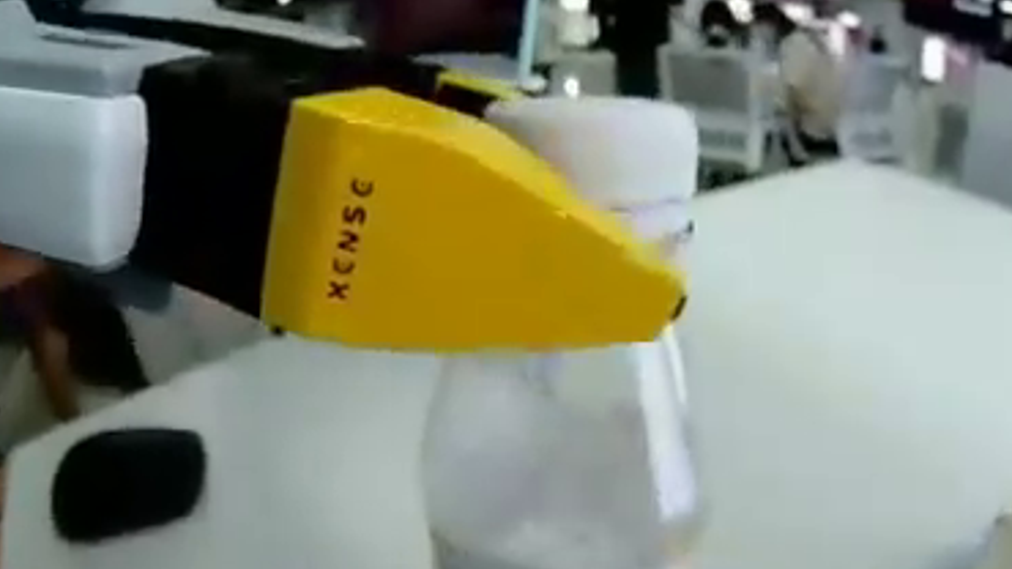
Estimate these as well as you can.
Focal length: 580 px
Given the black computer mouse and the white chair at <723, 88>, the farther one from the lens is the white chair.
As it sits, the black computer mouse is 0.024 m tall.
